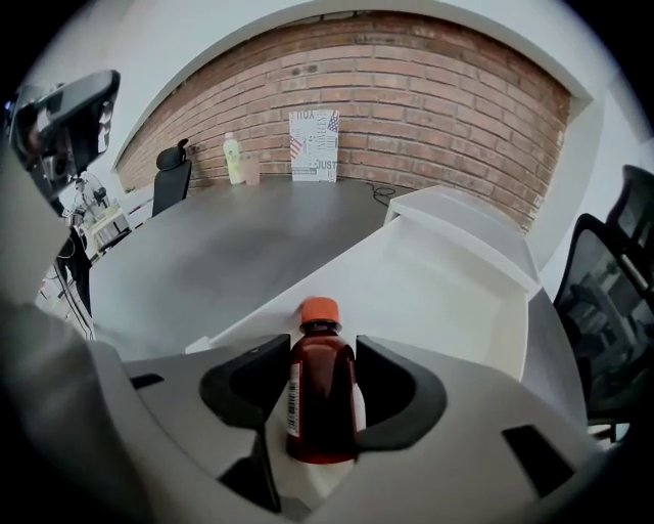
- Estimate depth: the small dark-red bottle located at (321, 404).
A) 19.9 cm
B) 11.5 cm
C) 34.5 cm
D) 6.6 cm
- D
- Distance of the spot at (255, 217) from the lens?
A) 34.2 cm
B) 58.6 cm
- A
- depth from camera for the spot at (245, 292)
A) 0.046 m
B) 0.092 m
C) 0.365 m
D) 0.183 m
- D
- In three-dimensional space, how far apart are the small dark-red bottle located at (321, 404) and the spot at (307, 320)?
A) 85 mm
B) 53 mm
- B
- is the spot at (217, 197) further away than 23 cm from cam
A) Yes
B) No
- A
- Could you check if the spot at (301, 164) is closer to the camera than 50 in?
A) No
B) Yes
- B
